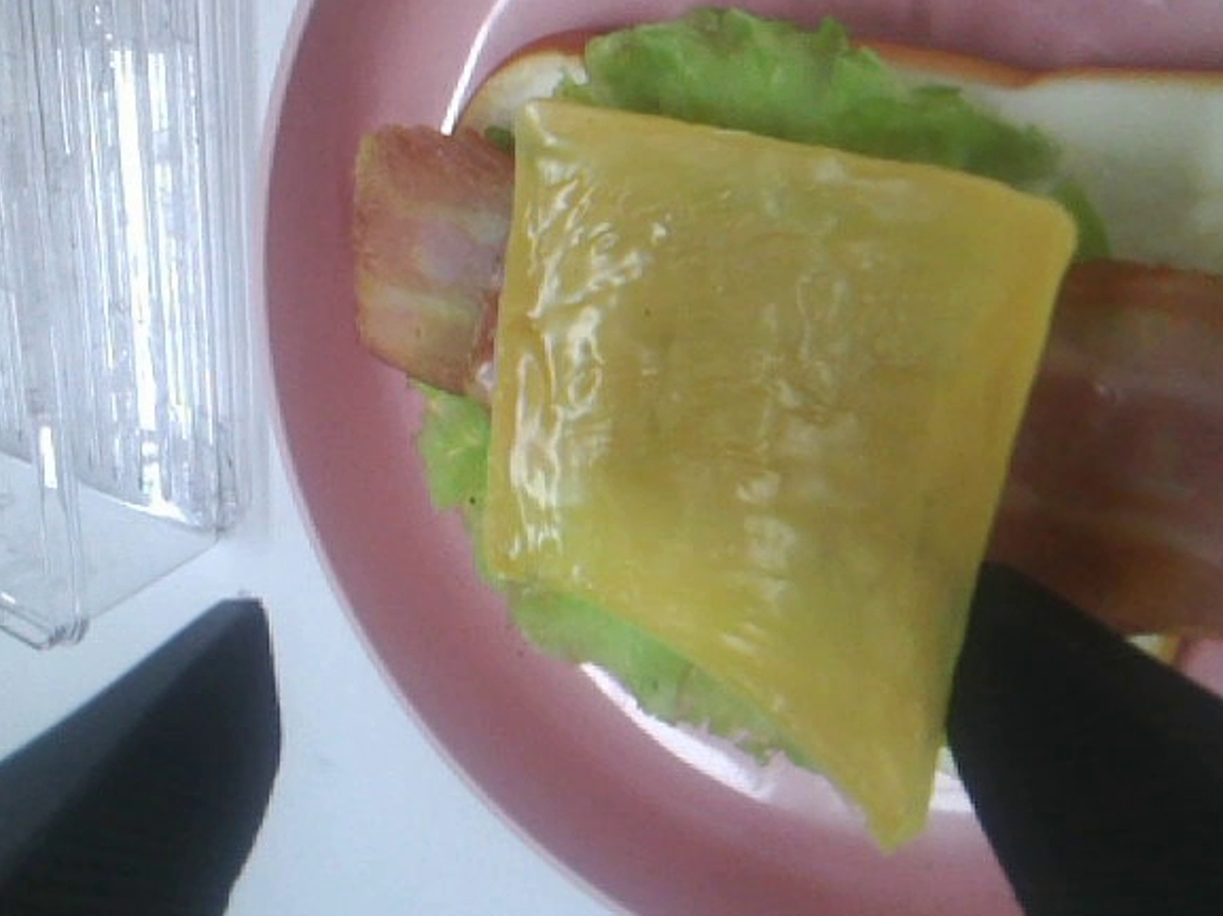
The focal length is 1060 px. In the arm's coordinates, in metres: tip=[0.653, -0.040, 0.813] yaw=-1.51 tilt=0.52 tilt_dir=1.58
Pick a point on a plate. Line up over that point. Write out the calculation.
Plate: pixel (698, 836)
Where the gripper would land: (670, 576)
Error right in the picture ≈ -0.009 m, after correcting for the viewing angle (in raw pixels, the point is right of the landing spot)
Error up in the picture ≈ -0.076 m
Picture right, in the arm's axes = (cos(yaw), sin(yaw)) = (cos(-1.51), sin(-1.51)) = (0.061, -0.998)
Picture up, in the arm's axes = (-sin(yaw), cos(yaw)) = (0.998, 0.061)
Move = error right · picture right + error up · picture up = -0.009 · (0.061, -0.998) + (-0.076) · (0.998, 0.061) = (-0.076, 0.004) m
Target = tip + move = (0.653, -0.040) + (-0.076, 0.004) = (0.577, -0.036) m
Length of the move = √((-0.076)² + 0.004²) = 0.076 m
Lined up to begin with (within 0.02 m)? 0.076 ≥ 0.02, so no
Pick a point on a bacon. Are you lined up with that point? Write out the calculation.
Bacon: pixel (1135, 505)
Where the gripper would land: (670, 576)
Error right in the picture ≈ 0.051 m
Error up in the picture ≈ 0.016 m
Picture right, in the arm's axes = (cos(yaw), sin(yaw)) = (cos(-1.51), sin(-1.51)) = (0.061, -0.998)
Picture up, in the arm's axes = (-sin(yaw), cos(yaw)) = (0.998, 0.061)
Move = error right · picture right + error up · picture up = 0.051 · (0.061, -0.998) + 0.016 · (0.998, 0.061) = (0.019, -0.050) m
Target = tip + move = (0.653, -0.040) + (0.019, -0.050) = (0.672, -0.090) m
Length of the move = √(0.019² + (-0.050)²) = 0.053 m
Lined up (within 0.02 m)? 0.053 ≥ 0.02, so no
